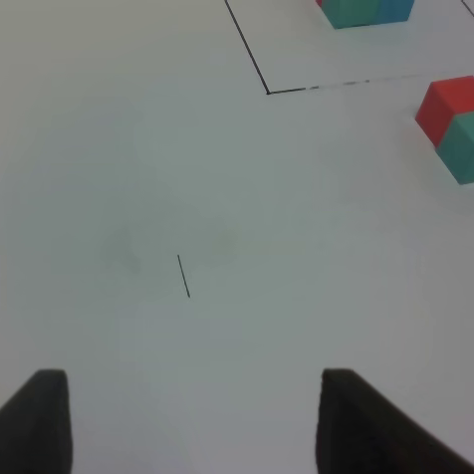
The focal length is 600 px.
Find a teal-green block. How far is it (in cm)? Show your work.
Pixel: (467, 149)
Edge pixels: (467, 114), (467, 182)
Size in the image = 182 − 114 = 68 px
Physical size ≈ 5.3 cm
Distance = focal length × physical size / size in the image = 600 × 5.3 / 68 = 46.8 cm
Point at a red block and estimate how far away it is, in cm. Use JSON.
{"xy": [453, 97], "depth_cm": 48.3}
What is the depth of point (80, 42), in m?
0.575
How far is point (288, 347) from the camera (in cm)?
38.8
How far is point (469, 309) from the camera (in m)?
0.405
